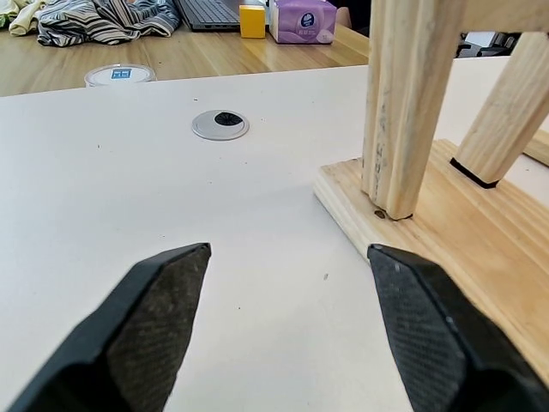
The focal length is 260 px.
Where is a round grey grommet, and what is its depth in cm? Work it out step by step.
Position in the image: (214, 124)
Edges: (192, 125), (249, 125)
Apparent size = 249 - 192 = 57 px
Physical size ≈ 5.5 cm
Distance from the camera = focal length * physical size / apparent size = 260 * 5.5 / 57 = 25.1 cm
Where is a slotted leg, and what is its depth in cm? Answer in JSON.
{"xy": [414, 40], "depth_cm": 11.2}
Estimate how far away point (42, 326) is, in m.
0.128
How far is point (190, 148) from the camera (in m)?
0.231
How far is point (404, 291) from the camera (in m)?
0.072
